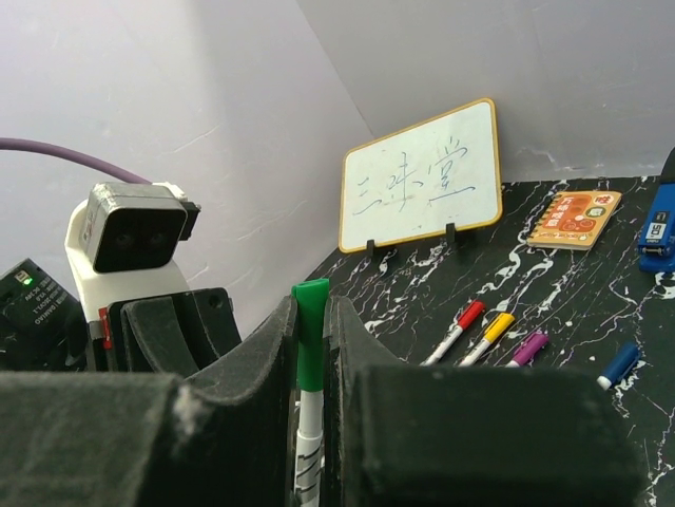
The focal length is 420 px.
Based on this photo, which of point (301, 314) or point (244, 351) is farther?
point (301, 314)

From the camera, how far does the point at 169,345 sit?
0.194m

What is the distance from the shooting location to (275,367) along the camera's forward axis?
0.269 feet

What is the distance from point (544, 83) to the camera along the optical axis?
1.866ft

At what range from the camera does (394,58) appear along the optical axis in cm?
72.4

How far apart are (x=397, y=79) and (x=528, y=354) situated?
1.801ft

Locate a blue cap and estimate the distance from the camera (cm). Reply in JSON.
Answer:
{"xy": [619, 364], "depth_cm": 35.1}

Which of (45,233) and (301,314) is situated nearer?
(301,314)

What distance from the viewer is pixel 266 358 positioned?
0.285 ft

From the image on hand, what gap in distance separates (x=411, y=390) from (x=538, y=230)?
22.39 inches

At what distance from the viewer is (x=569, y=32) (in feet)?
1.652

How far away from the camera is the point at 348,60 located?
804 mm

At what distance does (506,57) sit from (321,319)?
58.8 cm

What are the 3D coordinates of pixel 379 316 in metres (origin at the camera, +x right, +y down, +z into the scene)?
(0.059, 0.085, 0.600)

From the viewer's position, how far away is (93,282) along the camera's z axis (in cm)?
20.5

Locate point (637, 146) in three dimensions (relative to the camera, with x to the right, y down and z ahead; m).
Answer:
(0.389, -0.144, 0.532)

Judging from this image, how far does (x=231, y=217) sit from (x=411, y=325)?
399mm
